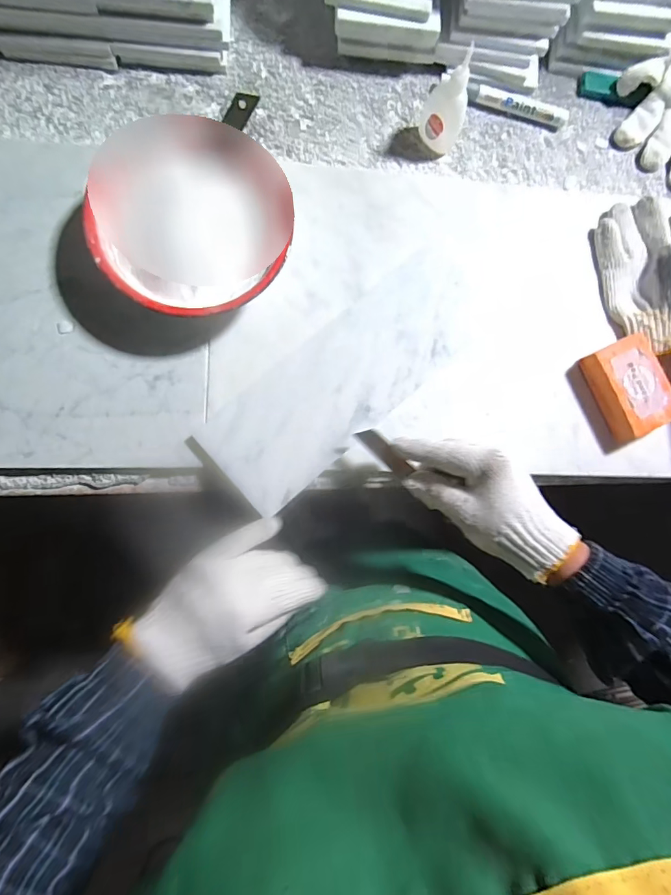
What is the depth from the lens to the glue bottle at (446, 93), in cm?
42.5
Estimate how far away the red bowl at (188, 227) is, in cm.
38.5
